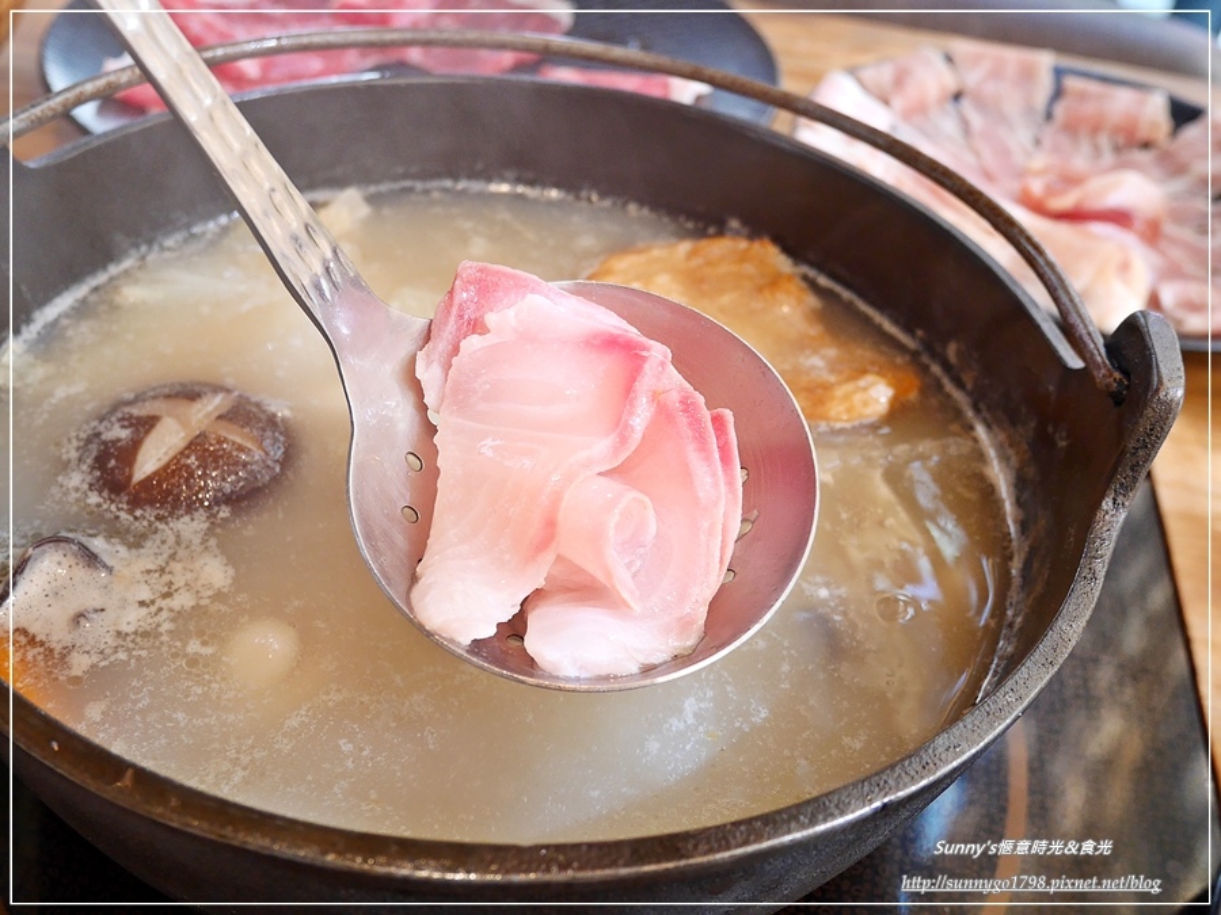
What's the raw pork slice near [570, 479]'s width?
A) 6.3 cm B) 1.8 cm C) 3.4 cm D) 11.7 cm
A) 6.3 cm
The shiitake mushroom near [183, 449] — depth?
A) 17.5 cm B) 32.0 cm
B) 32.0 cm
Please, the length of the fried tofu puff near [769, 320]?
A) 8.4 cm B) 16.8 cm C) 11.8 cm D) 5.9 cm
A) 8.4 cm
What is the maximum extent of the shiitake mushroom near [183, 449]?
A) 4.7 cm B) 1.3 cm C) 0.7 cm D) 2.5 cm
A) 4.7 cm
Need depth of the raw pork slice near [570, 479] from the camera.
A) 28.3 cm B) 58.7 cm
A) 28.3 cm
